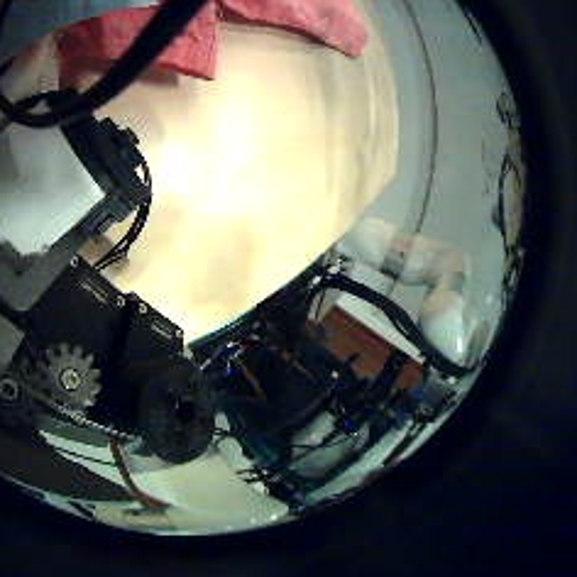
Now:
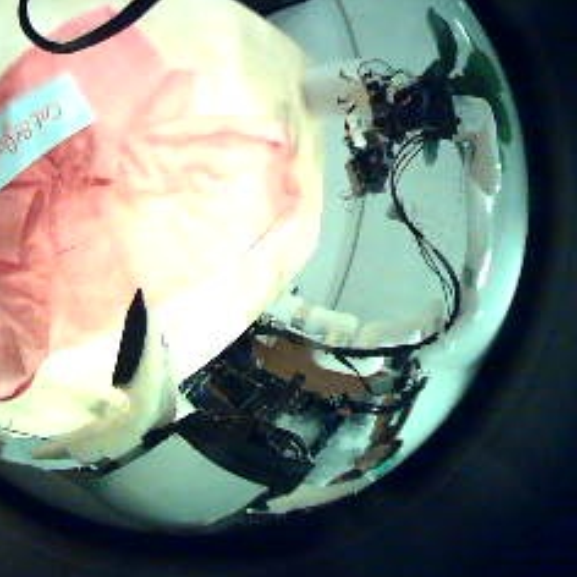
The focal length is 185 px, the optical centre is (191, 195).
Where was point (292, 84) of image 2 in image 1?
out of view
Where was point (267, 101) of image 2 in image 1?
out of view
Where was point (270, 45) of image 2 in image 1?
out of view
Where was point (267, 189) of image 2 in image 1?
out of view
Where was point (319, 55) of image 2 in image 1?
out of view
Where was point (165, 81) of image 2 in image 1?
out of view
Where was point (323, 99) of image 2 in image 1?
out of view
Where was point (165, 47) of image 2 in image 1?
out of view
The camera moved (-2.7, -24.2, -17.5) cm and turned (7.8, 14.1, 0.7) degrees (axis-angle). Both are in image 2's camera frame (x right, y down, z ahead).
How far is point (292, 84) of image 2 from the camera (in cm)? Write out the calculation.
Match in image 1: out of view, so can't triangulate
Depth by eye ≈ 38.7 cm
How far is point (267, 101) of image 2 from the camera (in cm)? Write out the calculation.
Match in image 1: out of view, so can't triangulate
Depth by eye ≈ 32.3 cm
